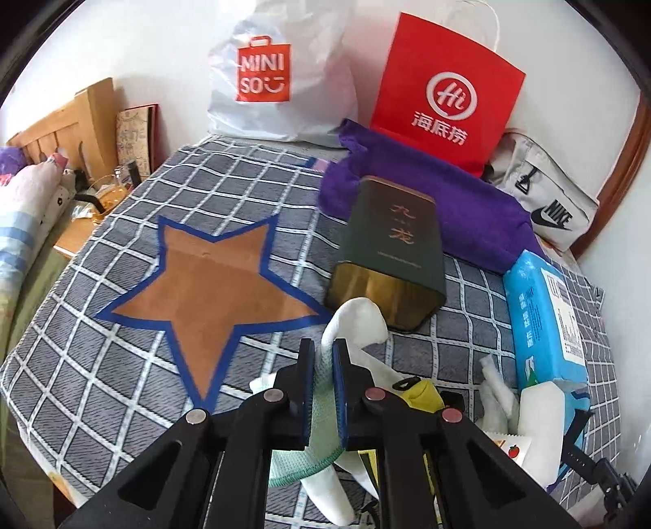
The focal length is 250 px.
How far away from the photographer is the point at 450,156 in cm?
36.0

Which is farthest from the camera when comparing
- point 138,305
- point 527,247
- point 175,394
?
point 527,247

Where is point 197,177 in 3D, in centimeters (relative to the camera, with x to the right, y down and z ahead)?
(-15.9, -13.5, 27.1)

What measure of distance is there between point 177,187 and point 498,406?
0.407 meters

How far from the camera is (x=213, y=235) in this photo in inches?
8.65

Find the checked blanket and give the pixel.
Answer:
[81,366]

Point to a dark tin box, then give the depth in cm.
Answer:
(391,252), 16.1 cm

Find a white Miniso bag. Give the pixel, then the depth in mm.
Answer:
[277, 77], 246 mm

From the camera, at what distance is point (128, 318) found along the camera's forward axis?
6.18 inches

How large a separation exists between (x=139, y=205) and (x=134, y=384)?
0.661 feet

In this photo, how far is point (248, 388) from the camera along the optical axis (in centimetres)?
15.1

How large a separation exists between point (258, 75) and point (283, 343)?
13.32 inches

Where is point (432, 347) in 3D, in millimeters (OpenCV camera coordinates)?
(94, 55, 193)

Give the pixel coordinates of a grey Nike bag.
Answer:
(545, 204)

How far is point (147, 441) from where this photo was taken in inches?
4.41

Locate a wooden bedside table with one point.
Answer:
(81,232)

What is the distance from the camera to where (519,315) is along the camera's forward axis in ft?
0.699

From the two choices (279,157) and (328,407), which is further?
(279,157)

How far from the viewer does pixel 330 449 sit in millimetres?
102

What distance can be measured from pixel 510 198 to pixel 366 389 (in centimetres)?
48.4

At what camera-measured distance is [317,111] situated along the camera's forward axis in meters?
0.302

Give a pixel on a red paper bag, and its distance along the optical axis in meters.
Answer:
[444,94], 0.276 meters

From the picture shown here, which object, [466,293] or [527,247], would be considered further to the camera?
[527,247]
